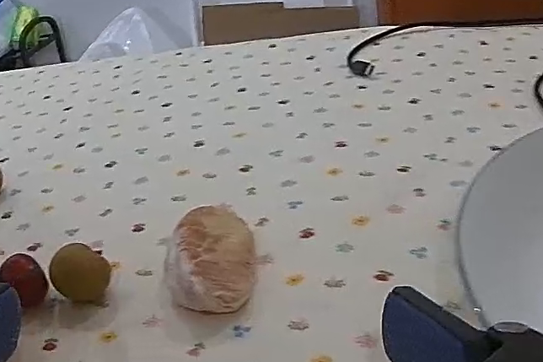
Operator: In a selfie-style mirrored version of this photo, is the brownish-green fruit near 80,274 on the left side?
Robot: No.
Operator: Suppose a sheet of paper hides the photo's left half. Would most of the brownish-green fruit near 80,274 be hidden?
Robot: Yes.
